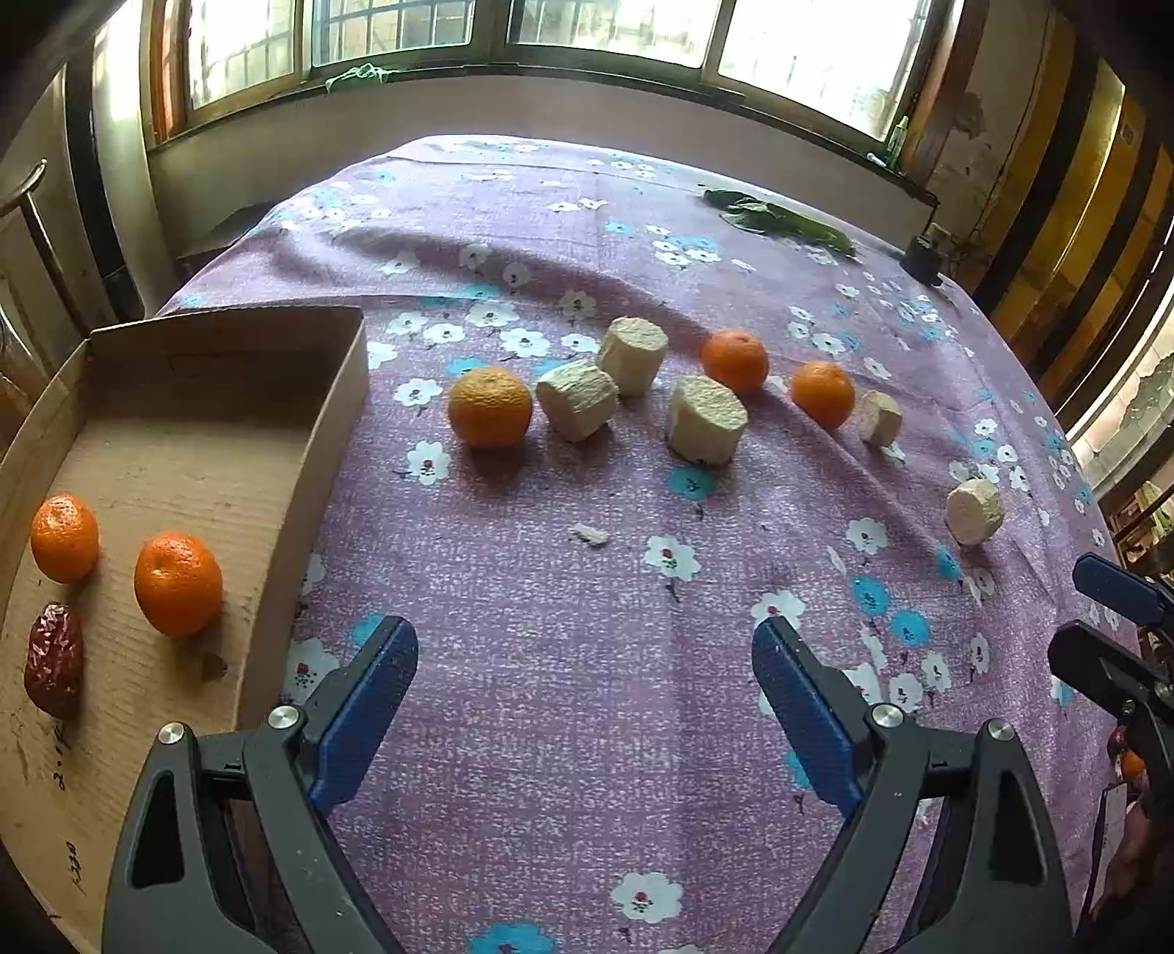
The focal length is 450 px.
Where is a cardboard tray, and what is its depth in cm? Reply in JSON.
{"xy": [210, 425], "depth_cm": 15.2}
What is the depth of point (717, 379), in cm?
20.7
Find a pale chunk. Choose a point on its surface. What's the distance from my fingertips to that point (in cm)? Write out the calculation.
Where the fingertips would meet: at (585, 612), depth: about 13.1 cm
Pale chunk: at (706, 415), depth: about 17.1 cm
Ahead = object depth - fingertip depth = 17.1 - 13.1 = 4.0 cm
Right of the fingertips: about 4.8 cm
Down from the fingertips: about -6.6 cm
Total distance = sqrt(ahead^2 + right^2 + down^2) = sqrt(4.0^2 + 4.8^2 + (-6.6)^2) = 9.1 cm
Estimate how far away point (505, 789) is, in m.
0.107
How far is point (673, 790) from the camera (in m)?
0.111
